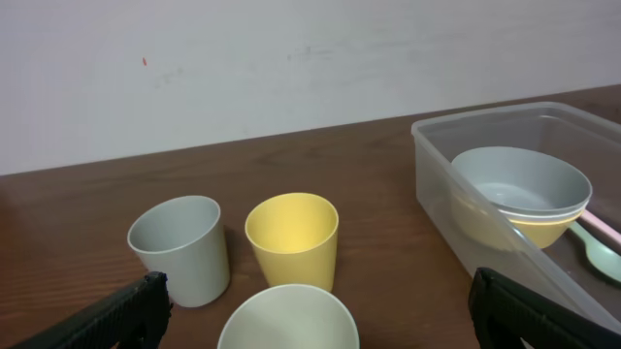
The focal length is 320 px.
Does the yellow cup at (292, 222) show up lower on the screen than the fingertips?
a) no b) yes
a) no
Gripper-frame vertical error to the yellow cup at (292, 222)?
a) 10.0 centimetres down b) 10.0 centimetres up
a) 10.0 centimetres down
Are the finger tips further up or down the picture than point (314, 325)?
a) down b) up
b) up
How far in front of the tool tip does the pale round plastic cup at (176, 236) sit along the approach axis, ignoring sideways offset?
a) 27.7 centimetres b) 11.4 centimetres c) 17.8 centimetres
c) 17.8 centimetres
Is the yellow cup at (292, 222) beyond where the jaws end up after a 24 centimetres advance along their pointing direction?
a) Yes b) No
b) No
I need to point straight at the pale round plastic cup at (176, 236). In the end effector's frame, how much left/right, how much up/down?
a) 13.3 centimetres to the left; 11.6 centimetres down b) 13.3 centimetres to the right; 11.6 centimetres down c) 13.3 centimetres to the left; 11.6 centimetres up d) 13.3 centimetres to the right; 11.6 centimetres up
a) 13.3 centimetres to the left; 11.6 centimetres down
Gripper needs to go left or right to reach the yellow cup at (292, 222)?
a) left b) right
a) left
